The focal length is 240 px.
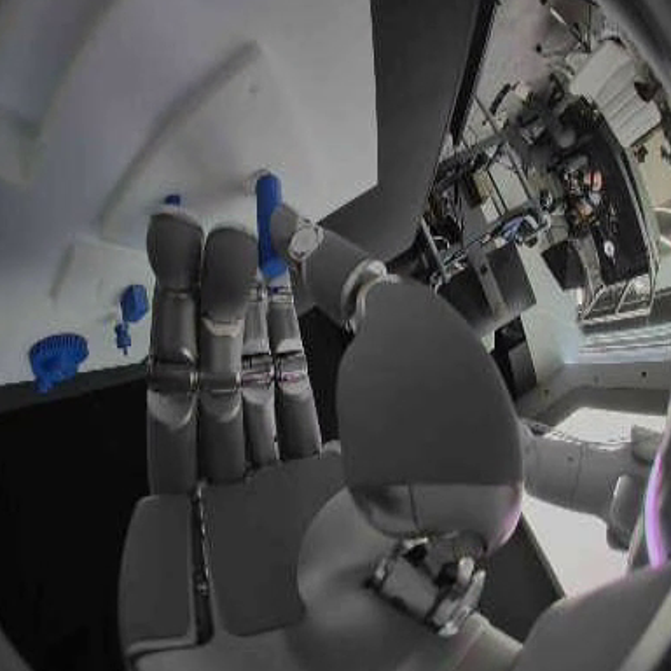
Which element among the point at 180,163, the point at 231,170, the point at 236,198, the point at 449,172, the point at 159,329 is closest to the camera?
the point at 159,329

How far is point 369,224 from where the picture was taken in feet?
1.026

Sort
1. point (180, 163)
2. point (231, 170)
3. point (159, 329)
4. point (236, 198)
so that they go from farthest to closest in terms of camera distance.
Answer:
point (236, 198) > point (231, 170) > point (180, 163) > point (159, 329)

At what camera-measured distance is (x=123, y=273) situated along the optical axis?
0.405ft

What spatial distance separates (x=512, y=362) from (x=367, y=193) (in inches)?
131.36

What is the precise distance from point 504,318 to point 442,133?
1131 mm

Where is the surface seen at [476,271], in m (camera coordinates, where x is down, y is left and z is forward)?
(-0.236, -0.679, 1.001)

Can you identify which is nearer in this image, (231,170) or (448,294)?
(231,170)

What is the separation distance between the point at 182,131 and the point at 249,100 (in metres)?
0.033

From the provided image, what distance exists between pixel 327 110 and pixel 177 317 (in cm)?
11.9

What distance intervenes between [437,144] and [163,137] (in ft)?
0.765

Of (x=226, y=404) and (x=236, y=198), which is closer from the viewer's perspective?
(x=226, y=404)

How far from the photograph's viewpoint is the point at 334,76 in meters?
0.092

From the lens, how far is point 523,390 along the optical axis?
8.196 ft

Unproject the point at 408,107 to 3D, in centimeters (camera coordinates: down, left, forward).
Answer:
(-13.1, -5.5, 13.4)

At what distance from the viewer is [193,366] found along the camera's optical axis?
7.3 centimetres

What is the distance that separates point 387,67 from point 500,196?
2.718m

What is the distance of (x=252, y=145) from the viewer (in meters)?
0.106

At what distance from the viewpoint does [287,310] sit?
0.118 m

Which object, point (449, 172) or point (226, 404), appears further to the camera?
point (449, 172)

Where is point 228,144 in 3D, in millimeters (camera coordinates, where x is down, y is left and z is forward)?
(-79, 54, 96)

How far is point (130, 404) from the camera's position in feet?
1.883

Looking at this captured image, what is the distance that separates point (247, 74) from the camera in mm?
70
